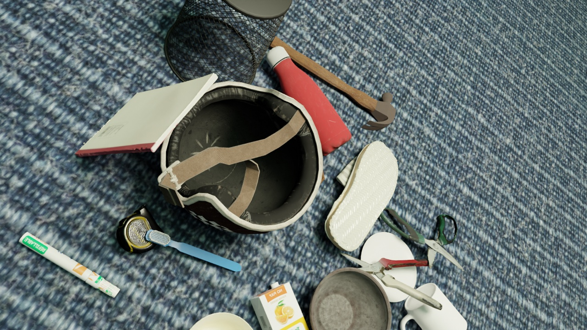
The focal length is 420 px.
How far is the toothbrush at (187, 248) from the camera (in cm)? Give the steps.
Edges: (146, 233), (241, 267)
True span across the line of sight ≈ 15.7 cm
Span in the image = sqrt((241 - 146)^2 + (267 - 233)^2) = 101 px
Depth = focal length * true span / span in the image = 420 * 15.7 / 101 = 65.3 cm
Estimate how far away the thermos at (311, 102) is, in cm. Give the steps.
Edges: (273, 47), (339, 146)
True span across the line of sight ≈ 24.0 cm
Span in the image = sqrt((339 - 273)^2 + (146 - 47)^2) = 119 px
Depth = focal length * true span / span in the image = 420 * 24.0 / 119 = 84.7 cm
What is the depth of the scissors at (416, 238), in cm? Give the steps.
Edges: (380, 218), (457, 227)
True span across the line of sight ≈ 16.4 cm
Span in the image = sqrt((457 - 380)^2 + (227 - 218)^2) = 78 px
Depth = focal length * true span / span in the image = 420 * 16.4 / 78 = 88.3 cm
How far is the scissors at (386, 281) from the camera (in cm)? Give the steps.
Edges: (341, 254), (441, 308)
True span across the line of sight ≈ 20.9 cm
Span in the image = sqrt((441 - 341)^2 + (308 - 254)^2) = 114 px
Depth = focal length * true span / span in the image = 420 * 20.9 / 114 = 77.0 cm
